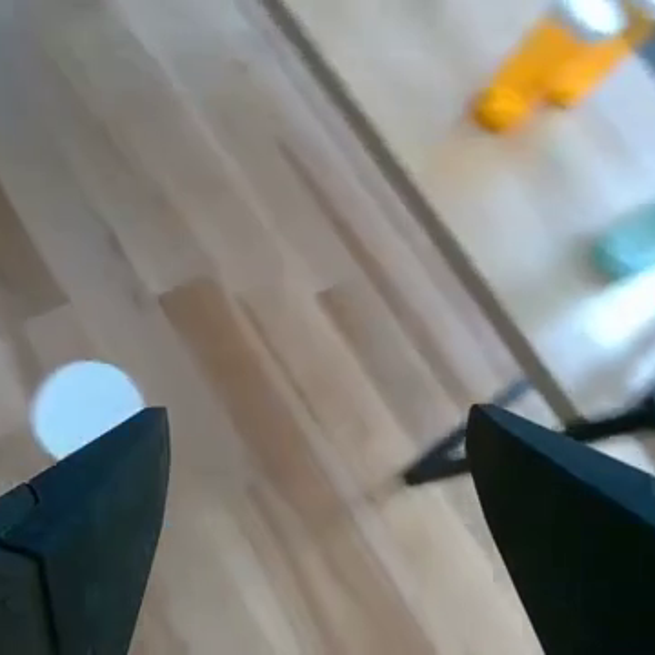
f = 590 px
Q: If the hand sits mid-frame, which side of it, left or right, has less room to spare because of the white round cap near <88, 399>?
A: left
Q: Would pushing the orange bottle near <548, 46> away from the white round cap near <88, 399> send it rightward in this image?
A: yes
